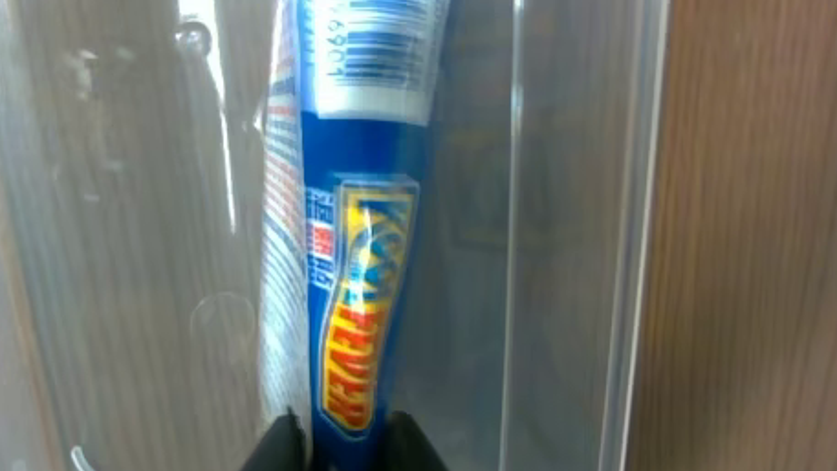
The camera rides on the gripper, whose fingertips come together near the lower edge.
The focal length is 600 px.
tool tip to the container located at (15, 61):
13 cm
